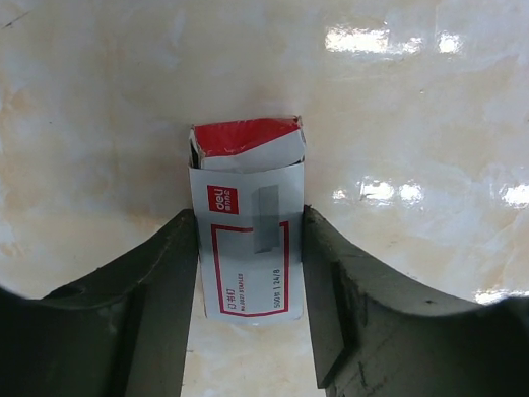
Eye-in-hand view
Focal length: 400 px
How wide must the gripper open to fit around the box?
A) 0.3in
B) 1.4in
C) 0.7in
D) 0.2in
B)
What distance is the box from the camera at?
A) 2.8in
B) 4.8in
B)
